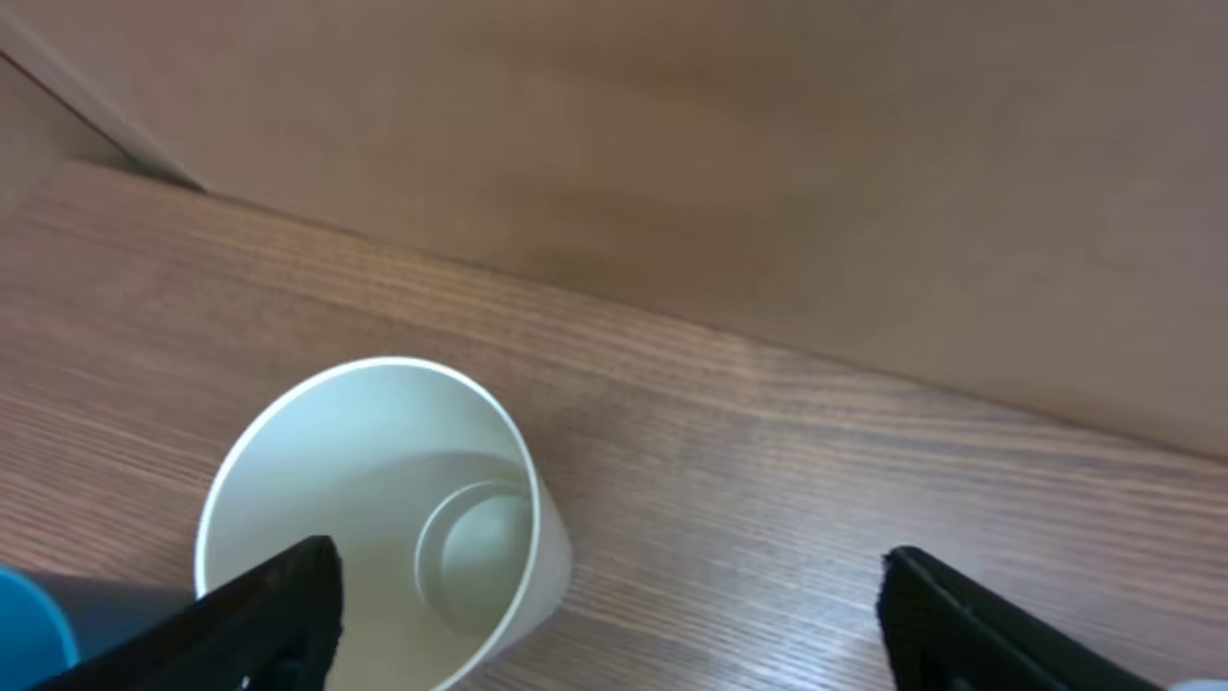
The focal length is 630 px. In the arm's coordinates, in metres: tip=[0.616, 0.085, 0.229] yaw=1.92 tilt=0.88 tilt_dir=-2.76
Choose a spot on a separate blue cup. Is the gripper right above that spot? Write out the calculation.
Separate blue cup: at (70, 617)
Spot straight below the gripper: (629, 608)
Offset right in the image: about -0.142 m
Offset up in the image: about -0.008 m
Image right, in the arm's axes = (cos(yaw), sin(yaw)) = (cos(1.92), sin(1.92)) = (-0.342, 0.940)
Image up, in the arm's axes = (-sin(yaw), cos(yaw)) = (-0.940, -0.342)
Move = offset right * image right + offset up * image up = -0.142 * (-0.342, 0.940) + (-0.008) * (-0.940, -0.342) = (0.056, -0.131) m
Goal = tip + move = (0.616, 0.085) + (0.056, -0.131) = (0.672, -0.046) m
Distance to move = sqrt(0.056^2 + (-0.131)^2) = 0.142 m
Lined up (within 0.02 m)? 0.142 >= 0.02, so no
